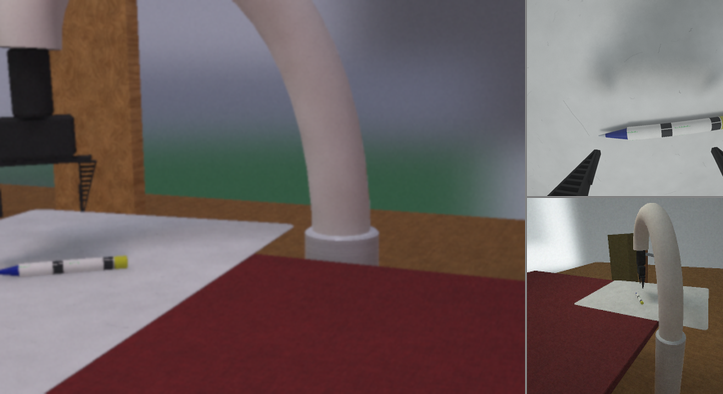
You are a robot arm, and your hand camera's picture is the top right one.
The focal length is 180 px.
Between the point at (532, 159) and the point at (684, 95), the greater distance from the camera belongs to the point at (532, 159).
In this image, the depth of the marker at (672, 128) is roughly 0.170 m.
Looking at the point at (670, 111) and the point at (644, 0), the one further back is the point at (670, 111).
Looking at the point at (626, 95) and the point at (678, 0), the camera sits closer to the point at (678, 0).
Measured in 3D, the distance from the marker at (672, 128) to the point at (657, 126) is 0.015 m.
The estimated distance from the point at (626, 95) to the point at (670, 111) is 0.048 m.
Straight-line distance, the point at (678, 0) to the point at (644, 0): 0.030 m.
